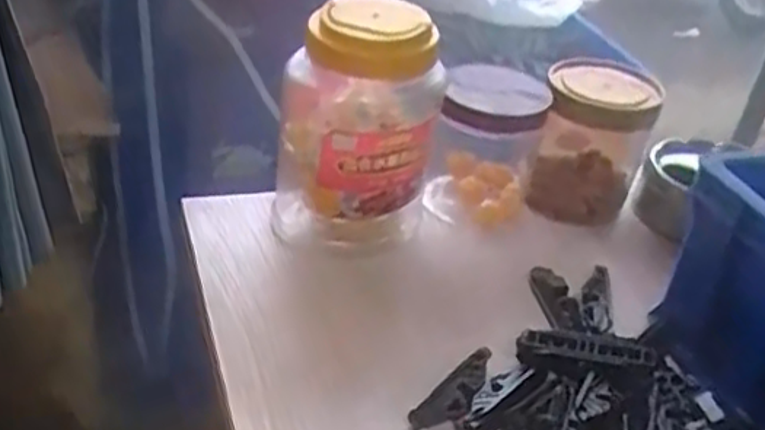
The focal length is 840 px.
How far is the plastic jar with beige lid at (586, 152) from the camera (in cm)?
66.2
